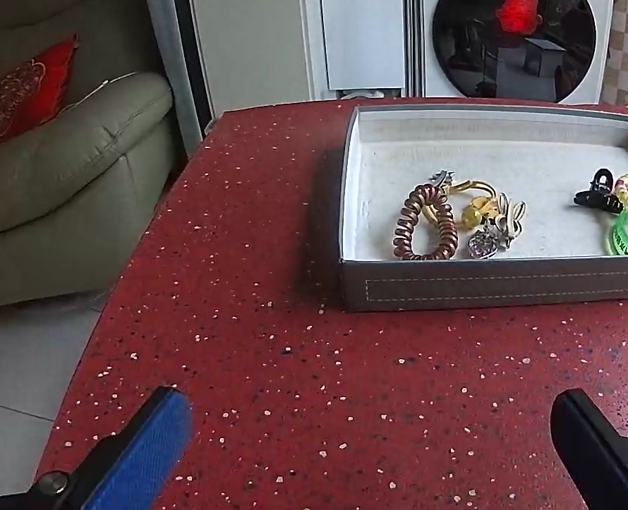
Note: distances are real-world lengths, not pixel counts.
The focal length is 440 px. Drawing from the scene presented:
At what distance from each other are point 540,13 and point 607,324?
45.36 inches

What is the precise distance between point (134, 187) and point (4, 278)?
461mm

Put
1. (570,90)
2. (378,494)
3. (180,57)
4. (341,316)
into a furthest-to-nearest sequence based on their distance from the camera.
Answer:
1. (570,90)
2. (180,57)
3. (341,316)
4. (378,494)

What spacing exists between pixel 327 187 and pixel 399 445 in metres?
0.22

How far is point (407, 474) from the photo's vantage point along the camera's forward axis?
0.530ft

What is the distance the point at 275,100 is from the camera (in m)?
1.00

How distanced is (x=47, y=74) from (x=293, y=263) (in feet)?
3.96

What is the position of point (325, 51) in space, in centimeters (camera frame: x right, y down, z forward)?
(2.1, -59.9, 118.9)

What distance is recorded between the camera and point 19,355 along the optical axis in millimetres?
996

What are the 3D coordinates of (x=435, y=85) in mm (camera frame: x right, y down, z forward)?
(343, -500, 1173)

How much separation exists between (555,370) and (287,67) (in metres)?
0.92

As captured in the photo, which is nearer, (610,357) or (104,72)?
(610,357)

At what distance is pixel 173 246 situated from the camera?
0.31 meters

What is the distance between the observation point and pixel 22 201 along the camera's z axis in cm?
78.9

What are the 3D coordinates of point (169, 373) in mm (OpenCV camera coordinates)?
(-80, 64, 223)

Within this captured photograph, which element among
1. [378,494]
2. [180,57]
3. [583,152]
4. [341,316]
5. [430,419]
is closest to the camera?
[378,494]

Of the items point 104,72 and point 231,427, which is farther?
point 104,72

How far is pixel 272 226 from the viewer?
1.021 feet

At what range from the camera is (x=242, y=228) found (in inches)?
12.42

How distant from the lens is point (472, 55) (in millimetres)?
1093

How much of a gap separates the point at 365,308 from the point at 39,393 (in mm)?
1031

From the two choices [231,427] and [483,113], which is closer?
[231,427]

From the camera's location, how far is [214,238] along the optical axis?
31.2cm
